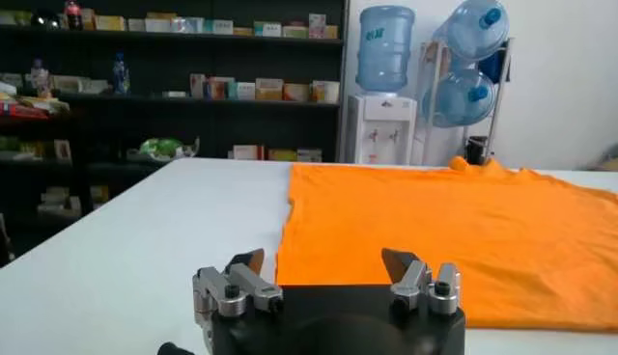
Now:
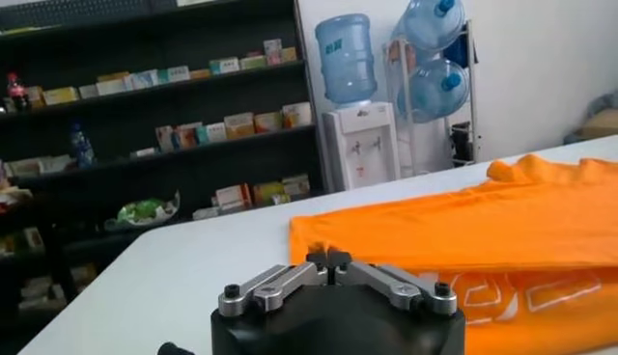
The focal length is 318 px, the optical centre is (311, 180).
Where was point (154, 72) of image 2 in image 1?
[200, 20]
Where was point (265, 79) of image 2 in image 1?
[302, 51]
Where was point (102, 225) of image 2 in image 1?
[125, 153]
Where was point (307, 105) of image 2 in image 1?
[336, 85]
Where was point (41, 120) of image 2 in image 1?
[87, 42]
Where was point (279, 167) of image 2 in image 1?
[297, 137]
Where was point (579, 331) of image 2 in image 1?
[489, 279]
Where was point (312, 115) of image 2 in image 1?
[339, 95]
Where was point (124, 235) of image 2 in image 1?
[142, 166]
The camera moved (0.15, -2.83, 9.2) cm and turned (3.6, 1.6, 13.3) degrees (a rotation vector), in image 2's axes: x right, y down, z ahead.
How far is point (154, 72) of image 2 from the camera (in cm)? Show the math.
Match in image 1: (200, 20)
Lens distortion: small
Without the rotation = (200, 20) rotated by (-3.6, -1.6, -13.3) degrees = (162, 72)
Disparity in x = 162 - 154 = 8 px, too small to triangulate
Depth ≈ 149.1 cm
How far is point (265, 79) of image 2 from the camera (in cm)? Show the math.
Match in image 1: (302, 51)
Lens distortion: small
Without the rotation = (302, 51) rotated by (-3.6, -1.6, -13.3) degrees = (267, 80)
Disparity in x = 267 - 265 = 2 px, too small to triangulate
Depth ≈ 173.1 cm
